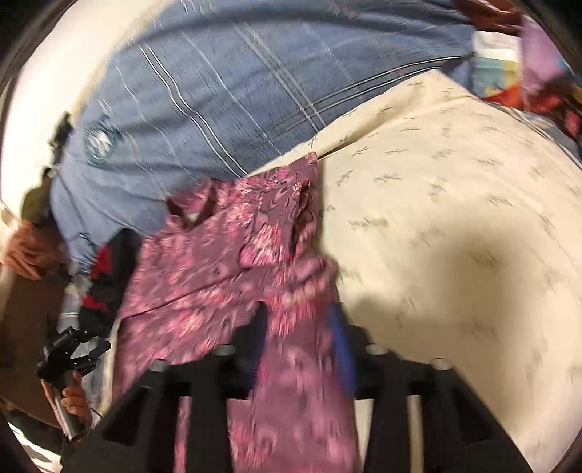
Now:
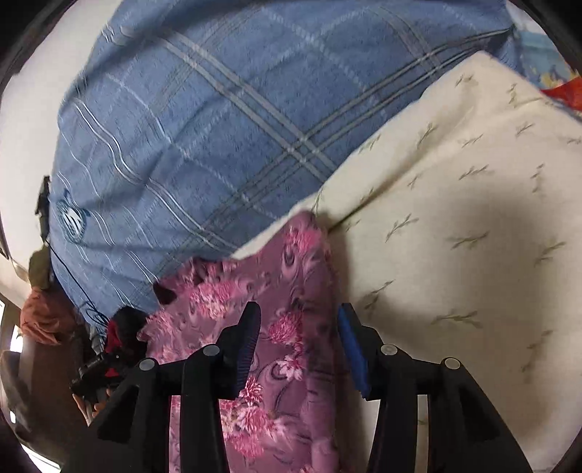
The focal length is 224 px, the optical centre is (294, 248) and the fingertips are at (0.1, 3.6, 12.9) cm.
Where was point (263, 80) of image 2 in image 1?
[295, 67]
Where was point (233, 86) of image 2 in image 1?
[276, 66]
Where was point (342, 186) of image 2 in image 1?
[327, 136]
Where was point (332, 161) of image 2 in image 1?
[324, 121]
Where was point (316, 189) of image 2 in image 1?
[311, 137]
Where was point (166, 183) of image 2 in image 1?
[209, 117]
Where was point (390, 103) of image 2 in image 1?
[366, 93]
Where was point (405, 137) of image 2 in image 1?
[370, 111]
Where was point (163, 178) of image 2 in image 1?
[208, 113]
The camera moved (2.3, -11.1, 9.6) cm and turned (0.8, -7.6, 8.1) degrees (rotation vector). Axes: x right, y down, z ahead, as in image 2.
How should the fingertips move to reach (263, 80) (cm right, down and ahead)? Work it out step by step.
Same point in image 1: (295, 67)
Lens distortion: too large to triangulate
Depth ≈ 14.6 cm
Right of the camera ≈ -2.6 cm
Down from the camera ≈ -13.9 cm
Offset = (right, down, depth) - fingertips = (-2.6, -13.9, 14.6) - (0.1, 3.6, 12.9) = (-2.7, -17.5, 1.7) cm
Between the fingers? no
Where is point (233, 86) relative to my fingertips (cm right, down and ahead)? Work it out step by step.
Same point in image 1: (276, 66)
Lens distortion: too large to triangulate
Depth ≈ 15.1 cm
Right of the camera ≈ -5.3 cm
Down from the camera ≈ -14.0 cm
Offset = (right, down, depth) - fingertips = (-5.3, -14.0, 15.1) - (0.1, 3.6, 12.9) = (-5.4, -17.6, 2.2) cm
Between the fingers? no
